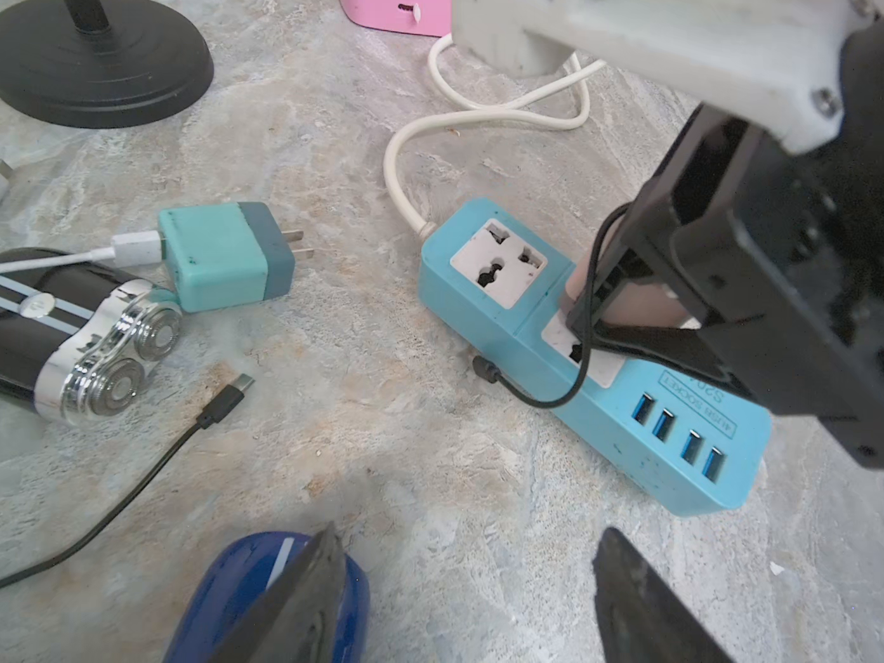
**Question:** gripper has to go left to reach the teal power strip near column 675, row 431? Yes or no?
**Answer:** No.

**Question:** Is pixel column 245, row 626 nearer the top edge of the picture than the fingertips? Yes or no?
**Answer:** No.

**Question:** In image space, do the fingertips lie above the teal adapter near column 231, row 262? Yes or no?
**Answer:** No.

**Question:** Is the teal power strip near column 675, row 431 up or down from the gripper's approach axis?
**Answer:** down

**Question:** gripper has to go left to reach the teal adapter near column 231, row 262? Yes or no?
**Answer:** Yes.

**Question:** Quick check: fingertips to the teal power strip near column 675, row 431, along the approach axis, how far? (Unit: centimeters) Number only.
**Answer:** 7.5

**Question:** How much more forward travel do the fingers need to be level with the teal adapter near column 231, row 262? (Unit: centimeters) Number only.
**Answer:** 10.9

